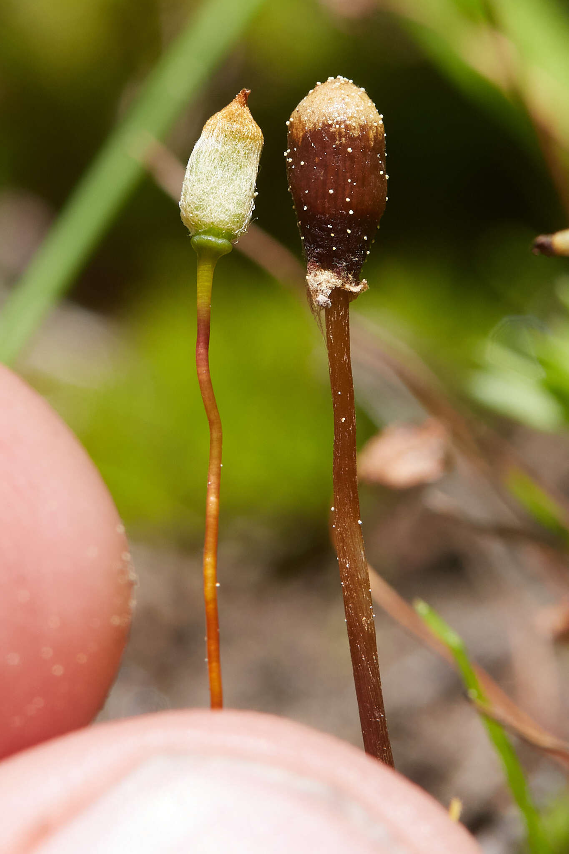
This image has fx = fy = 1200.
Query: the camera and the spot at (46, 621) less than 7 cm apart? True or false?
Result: True.
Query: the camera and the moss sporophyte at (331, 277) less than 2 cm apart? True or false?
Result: False.
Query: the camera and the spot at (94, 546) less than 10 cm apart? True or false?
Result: True.
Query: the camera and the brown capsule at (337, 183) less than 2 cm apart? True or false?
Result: False.
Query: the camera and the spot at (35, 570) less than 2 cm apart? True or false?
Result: False.
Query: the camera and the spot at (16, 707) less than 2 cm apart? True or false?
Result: False.
